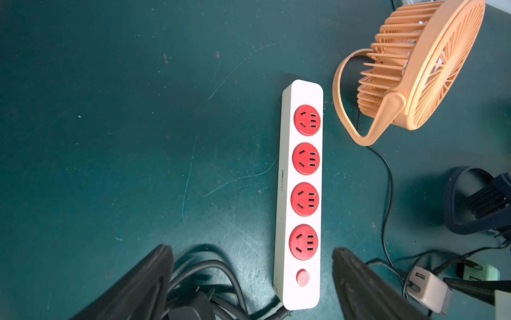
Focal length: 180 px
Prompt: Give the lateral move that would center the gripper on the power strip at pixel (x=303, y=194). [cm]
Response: About 5.7 centimeters right.

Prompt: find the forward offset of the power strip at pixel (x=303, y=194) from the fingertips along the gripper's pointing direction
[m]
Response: Roughly 0.101 meters ahead of the tips.

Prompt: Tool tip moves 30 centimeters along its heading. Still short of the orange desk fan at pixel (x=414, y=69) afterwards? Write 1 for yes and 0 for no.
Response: 0

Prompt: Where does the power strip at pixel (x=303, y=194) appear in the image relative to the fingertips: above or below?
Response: The power strip at pixel (x=303, y=194) appears above the fingertips in the image.

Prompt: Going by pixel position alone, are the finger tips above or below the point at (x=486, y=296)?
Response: In the image, the finger tips are above the point at (x=486, y=296).

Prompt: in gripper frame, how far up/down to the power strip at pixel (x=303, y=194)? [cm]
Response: In the gripper's frame, the vertical correction needed to align with the power strip at pixel (x=303, y=194) is 4.1 centimeters down.

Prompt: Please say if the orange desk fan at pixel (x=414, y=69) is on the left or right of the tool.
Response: Going by the photo, right.

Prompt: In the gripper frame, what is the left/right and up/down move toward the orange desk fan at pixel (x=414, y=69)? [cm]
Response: It's 15.4 centimeters right and 7.9 centimeters up in the gripper's frame.

